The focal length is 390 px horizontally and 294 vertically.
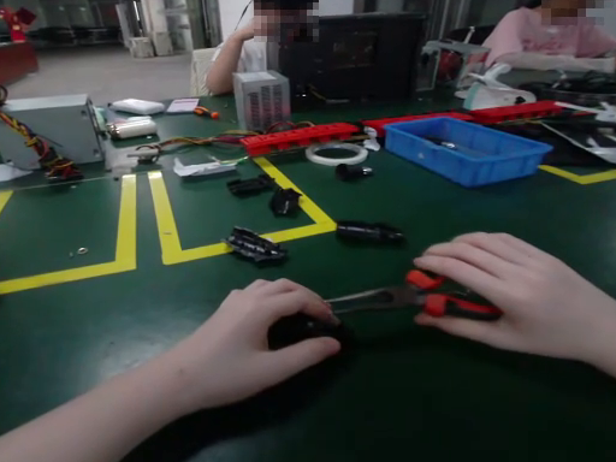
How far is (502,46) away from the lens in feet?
4.741

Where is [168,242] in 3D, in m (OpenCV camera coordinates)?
(-0.158, 0.018, 0.438)

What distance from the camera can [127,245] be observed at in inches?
16.91

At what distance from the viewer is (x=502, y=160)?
55.3 cm

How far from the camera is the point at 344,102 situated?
95.0cm

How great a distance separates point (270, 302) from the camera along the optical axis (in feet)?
0.996

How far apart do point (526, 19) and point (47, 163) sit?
6.210ft

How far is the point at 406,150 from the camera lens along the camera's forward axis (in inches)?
24.73

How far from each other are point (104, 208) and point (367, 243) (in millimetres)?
346

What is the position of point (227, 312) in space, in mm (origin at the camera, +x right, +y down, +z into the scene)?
(-58, 74, 295)

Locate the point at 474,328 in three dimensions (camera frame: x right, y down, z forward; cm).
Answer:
(11.1, 8.3, 32.4)

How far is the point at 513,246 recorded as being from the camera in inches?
12.63

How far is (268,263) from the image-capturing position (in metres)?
0.408

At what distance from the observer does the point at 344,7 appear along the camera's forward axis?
2.507 metres
